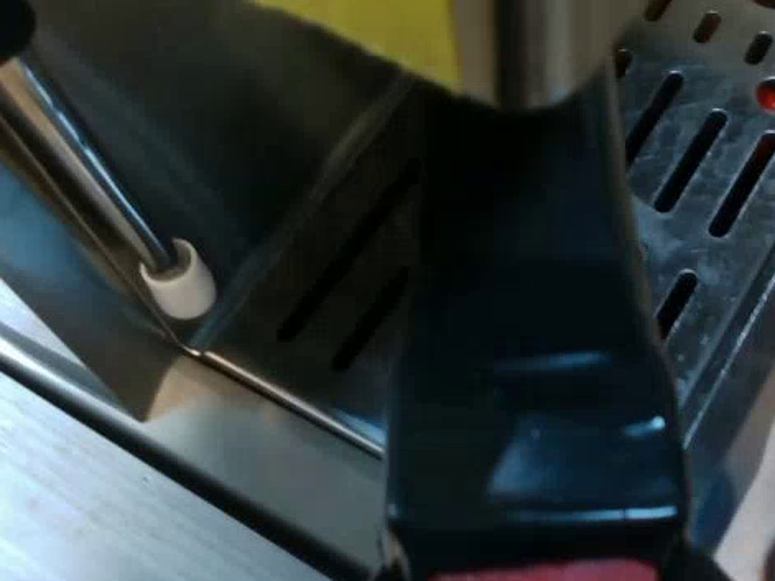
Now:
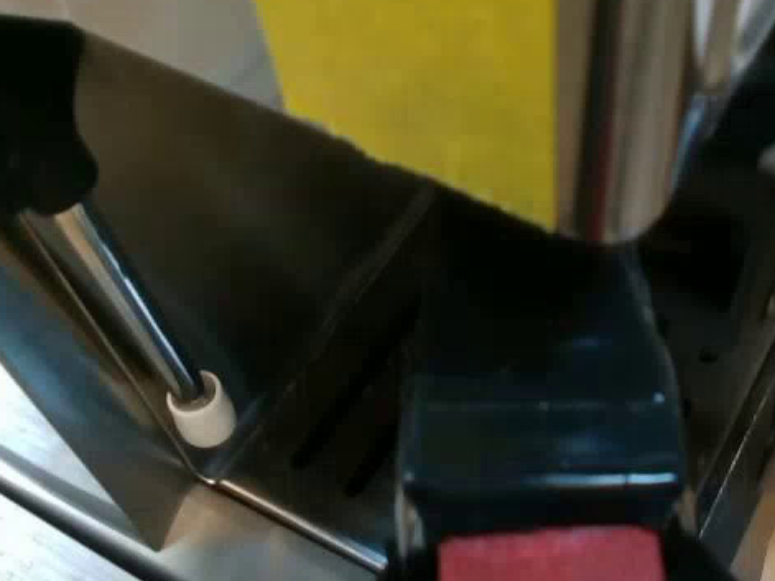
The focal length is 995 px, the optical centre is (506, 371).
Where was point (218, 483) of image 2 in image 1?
[202, 354]
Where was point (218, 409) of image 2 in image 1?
[194, 279]
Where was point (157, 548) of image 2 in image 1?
[142, 419]
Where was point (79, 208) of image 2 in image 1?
[23, 61]
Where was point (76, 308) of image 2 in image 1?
[34, 171]
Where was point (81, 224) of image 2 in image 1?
[26, 79]
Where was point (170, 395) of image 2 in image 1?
[142, 265]
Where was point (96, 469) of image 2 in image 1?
[70, 340]
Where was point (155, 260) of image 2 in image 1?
[118, 119]
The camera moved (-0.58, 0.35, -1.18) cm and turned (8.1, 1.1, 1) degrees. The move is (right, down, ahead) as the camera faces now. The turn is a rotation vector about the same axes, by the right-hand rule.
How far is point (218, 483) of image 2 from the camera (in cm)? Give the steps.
Same point in image 1: (202, 354)
Lens distortion: small
Without the rotation = (202, 354) rotated by (-8.1, -1.1, -1) degrees = (179, 501)
Disparity in x = 179 - 218 = -39 px
Pixels from centre = 179 - 506 = -327 px
Depth = (focal length * move right - pixels from centre * move ahead) / disparity = (995 * (-0.58) - (-327) * (-1.18)) / (-39) = (-577.1 - 385.86) / (-39) = -962.96 / (-39) = 24.7 cm
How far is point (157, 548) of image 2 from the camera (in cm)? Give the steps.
Same point in image 1: (142, 419)
Lens distortion: small
Without the rotation = (142, 419) rotated by (-8.1, -1.1, -1) degrees = (116, 570)
Disparity in x = 116 - 157 = -41 px
Pixels from centre = 116 - 506 = -390 px
Depth = (focal length * move right - pixels from centre * move ahead) / disparity = (995 * (-0.58) - (-390) * (-1.18)) / (-41) = (-577.1 - 460.2) / (-41) = -1037.3 / (-41) = 25.3 cm
